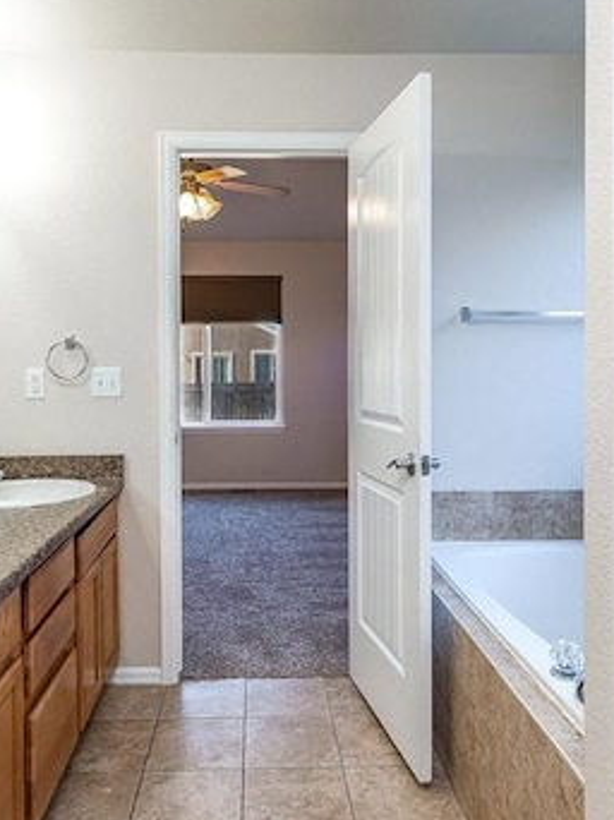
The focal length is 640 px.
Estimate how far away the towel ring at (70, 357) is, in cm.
252.0
